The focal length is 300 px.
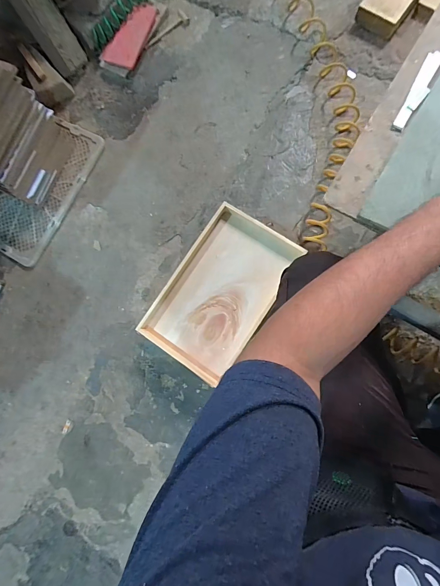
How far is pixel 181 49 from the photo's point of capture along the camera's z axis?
977mm

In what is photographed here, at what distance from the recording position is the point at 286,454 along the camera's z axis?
0.19 meters

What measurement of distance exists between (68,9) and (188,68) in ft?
1.30

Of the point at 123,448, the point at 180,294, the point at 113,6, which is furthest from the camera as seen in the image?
the point at 113,6

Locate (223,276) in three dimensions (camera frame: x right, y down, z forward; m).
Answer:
(0.009, -0.042, 0.746)

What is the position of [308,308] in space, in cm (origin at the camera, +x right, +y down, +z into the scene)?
(7.4, 1.3, 25.0)

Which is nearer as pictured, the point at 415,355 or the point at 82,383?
the point at 415,355

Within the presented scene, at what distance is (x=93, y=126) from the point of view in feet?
3.22

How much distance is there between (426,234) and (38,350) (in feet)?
3.27

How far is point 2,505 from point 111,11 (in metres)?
1.53

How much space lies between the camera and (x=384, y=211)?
1.222 ft

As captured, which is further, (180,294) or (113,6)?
(113,6)

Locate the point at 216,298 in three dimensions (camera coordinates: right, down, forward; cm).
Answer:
(-1.0, 1.4, 74.6)

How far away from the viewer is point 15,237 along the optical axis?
3.164ft

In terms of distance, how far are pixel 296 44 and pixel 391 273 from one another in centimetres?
103.0

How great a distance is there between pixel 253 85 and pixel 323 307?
0.96 metres

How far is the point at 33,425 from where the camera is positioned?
0.88 metres

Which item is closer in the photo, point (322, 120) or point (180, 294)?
point (180, 294)

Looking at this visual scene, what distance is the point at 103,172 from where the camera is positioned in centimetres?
95.3

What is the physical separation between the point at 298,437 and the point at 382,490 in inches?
7.84

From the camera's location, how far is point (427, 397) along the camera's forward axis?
0.73 metres

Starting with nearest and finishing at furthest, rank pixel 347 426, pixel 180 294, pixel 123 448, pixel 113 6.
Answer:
1. pixel 347 426
2. pixel 180 294
3. pixel 123 448
4. pixel 113 6

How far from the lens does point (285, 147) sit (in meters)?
0.90
